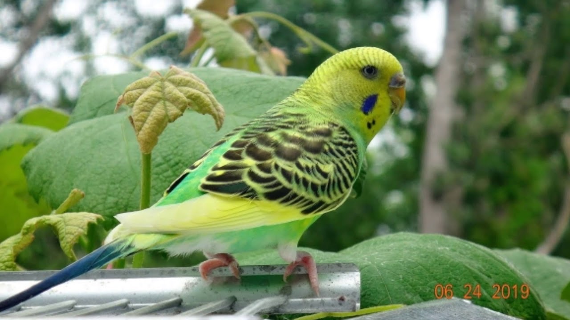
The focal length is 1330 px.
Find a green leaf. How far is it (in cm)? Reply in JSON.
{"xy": [118, 147], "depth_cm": 60.3}
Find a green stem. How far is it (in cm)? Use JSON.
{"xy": [144, 197], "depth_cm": 52.7}
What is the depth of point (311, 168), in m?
0.543
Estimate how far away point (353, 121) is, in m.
0.600
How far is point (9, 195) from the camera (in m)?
0.676
